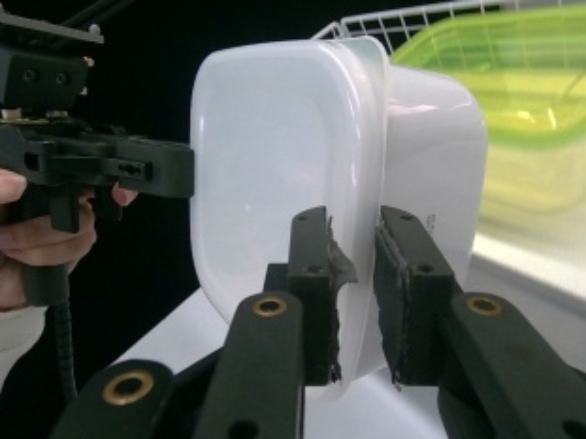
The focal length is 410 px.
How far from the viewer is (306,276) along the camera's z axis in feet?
0.24

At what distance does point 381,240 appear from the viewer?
0.09m

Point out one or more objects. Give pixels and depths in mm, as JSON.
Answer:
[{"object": "white container", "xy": [325, 151], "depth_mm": 117}]

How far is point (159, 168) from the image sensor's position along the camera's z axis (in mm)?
196

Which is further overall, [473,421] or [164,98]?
[164,98]

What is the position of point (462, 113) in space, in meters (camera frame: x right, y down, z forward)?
(0.062, -0.039, 0.146)

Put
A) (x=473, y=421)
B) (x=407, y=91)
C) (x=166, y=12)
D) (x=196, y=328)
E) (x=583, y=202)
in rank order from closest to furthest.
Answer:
(x=473, y=421)
(x=407, y=91)
(x=583, y=202)
(x=196, y=328)
(x=166, y=12)

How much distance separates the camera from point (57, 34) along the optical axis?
22.2 cm

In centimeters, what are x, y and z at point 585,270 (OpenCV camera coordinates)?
(11.5, 2.0, 15.3)

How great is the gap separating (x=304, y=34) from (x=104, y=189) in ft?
3.90

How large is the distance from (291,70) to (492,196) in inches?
5.11

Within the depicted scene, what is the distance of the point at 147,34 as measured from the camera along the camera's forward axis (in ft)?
3.50

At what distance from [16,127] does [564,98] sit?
290 millimetres

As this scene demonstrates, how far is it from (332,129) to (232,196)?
8.8 centimetres

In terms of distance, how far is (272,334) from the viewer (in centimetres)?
6.2

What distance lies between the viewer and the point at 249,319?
0.217 feet

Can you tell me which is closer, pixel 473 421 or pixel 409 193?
pixel 473 421

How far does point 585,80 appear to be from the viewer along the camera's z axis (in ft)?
0.69
